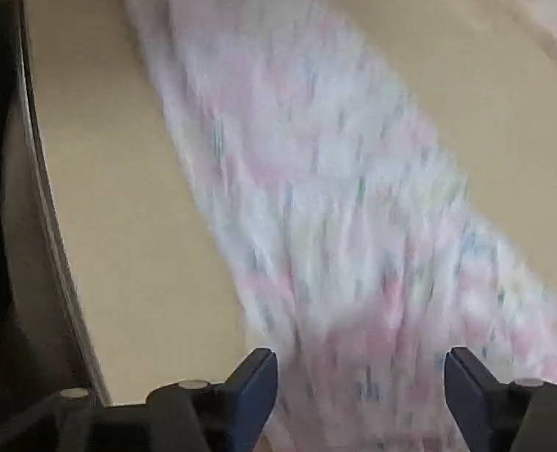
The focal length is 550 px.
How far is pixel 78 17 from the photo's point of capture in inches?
11.97

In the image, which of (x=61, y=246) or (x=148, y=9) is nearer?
(x=61, y=246)

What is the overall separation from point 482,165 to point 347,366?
0.18m

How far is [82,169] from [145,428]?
0.18 meters

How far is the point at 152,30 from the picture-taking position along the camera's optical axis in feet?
1.00

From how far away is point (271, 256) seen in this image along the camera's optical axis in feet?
0.78

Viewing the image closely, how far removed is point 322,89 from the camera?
1.022 ft

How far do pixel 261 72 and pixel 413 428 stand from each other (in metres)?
0.21

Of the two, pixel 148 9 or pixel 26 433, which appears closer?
pixel 26 433

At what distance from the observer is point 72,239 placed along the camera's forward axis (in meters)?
0.22

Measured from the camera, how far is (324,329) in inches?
8.47

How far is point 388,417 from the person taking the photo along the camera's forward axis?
19.7 cm

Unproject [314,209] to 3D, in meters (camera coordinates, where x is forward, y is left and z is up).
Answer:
(0.256, -0.016, 0.008)

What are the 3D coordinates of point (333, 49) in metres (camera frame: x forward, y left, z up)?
(0.341, -0.033, 0.114)

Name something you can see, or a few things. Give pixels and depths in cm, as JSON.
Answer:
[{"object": "tan table", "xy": [511, 85], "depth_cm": 41.2}, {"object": "patterned pink-and-white garment", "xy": [336, 187], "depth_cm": 26.7}]

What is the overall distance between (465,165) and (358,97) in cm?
7.8

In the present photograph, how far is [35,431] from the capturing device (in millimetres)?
80

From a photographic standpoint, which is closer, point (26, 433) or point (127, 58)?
point (26, 433)
